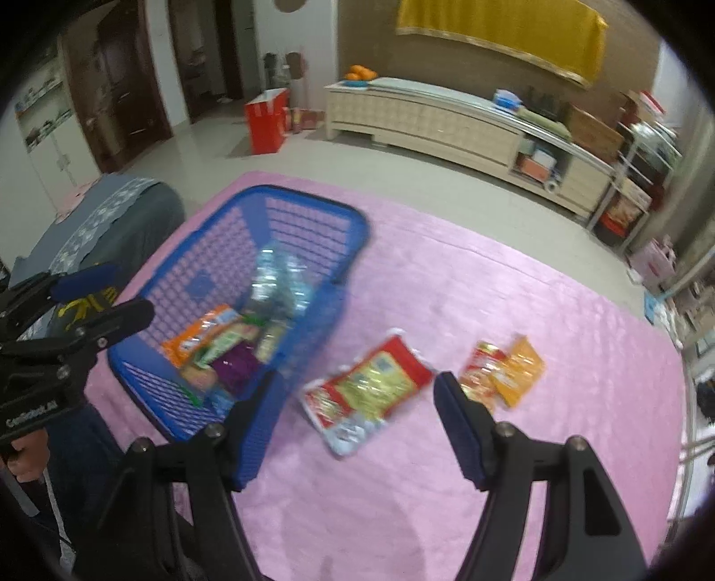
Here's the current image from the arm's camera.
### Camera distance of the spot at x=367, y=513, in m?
0.22

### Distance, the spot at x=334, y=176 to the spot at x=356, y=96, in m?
0.54

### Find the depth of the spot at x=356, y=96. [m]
1.23

